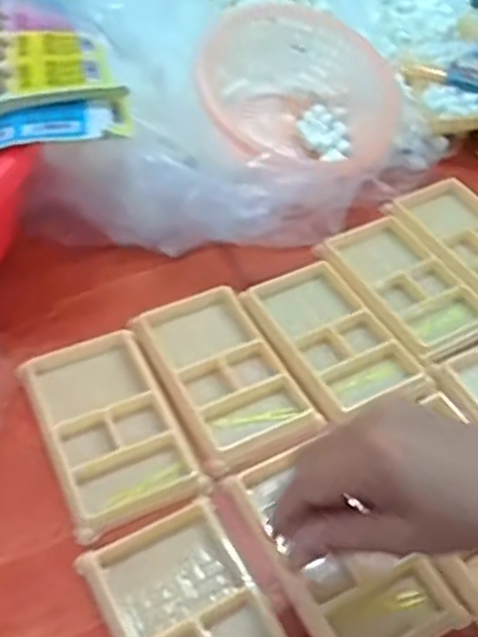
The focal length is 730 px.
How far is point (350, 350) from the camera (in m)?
0.512
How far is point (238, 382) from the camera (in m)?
0.488
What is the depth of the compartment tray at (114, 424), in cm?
46.0
